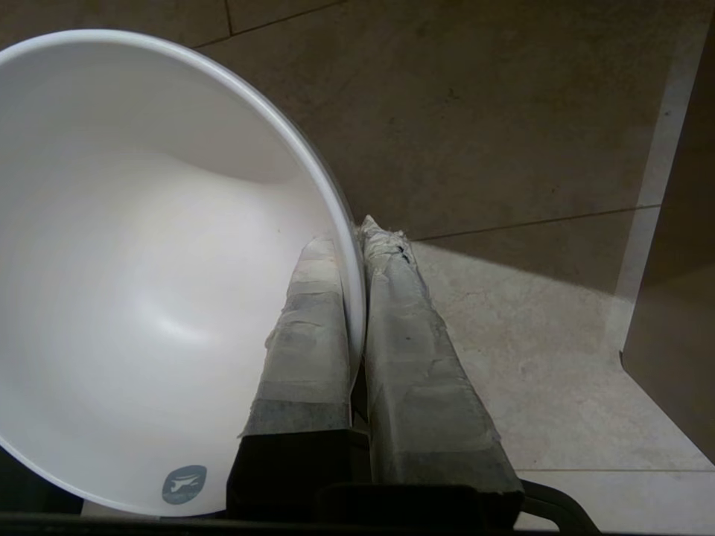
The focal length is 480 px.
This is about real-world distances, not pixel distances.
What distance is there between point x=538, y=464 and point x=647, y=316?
262 mm

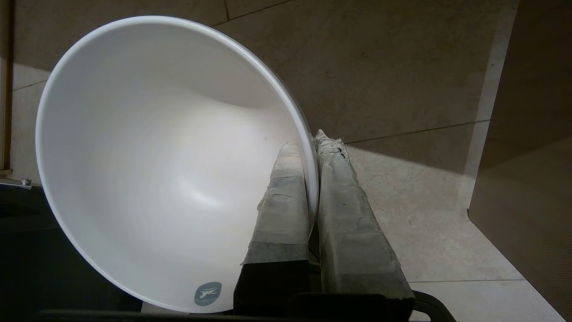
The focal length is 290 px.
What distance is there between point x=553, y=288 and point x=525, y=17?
419 mm

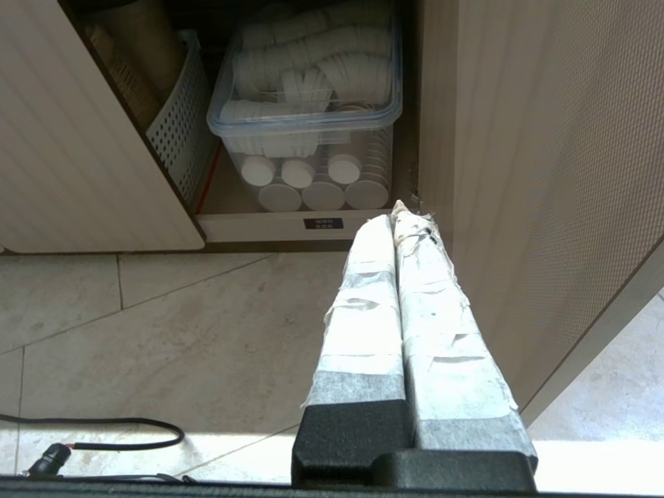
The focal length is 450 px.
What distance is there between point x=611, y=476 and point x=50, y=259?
1112 mm

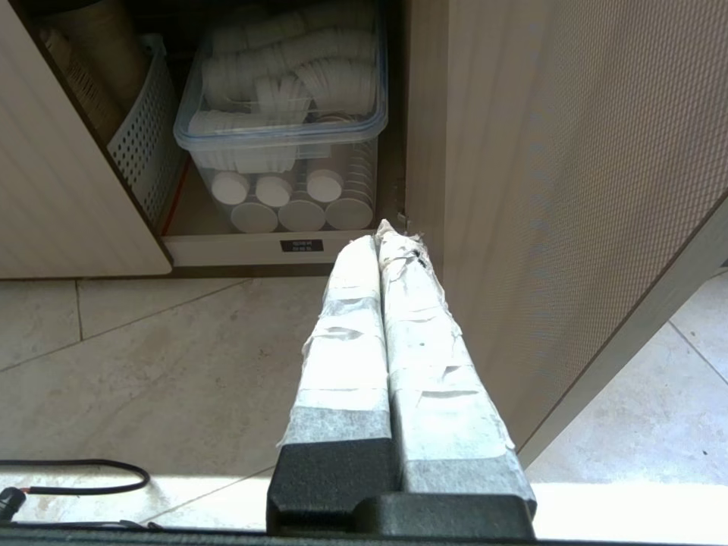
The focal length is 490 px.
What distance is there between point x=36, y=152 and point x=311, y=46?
440 mm

